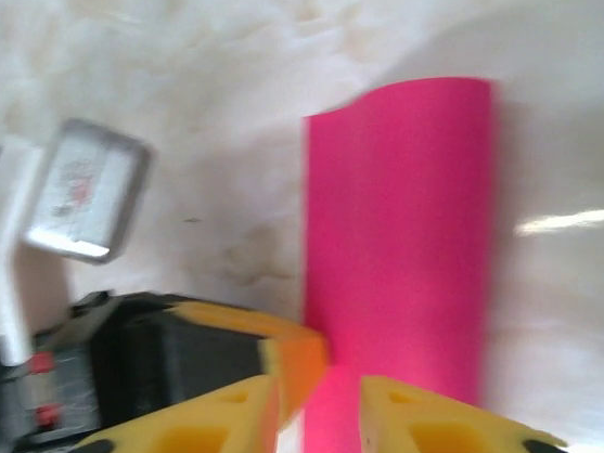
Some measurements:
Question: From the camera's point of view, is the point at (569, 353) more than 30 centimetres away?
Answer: no

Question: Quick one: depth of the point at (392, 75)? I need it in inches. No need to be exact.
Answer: 6 inches

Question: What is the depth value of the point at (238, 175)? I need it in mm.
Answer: 206 millimetres

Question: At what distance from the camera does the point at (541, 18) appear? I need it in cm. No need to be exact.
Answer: 12 centimetres

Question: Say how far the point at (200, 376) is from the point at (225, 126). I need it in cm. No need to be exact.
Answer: 12 centimetres

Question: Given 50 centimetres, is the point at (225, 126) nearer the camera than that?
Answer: yes

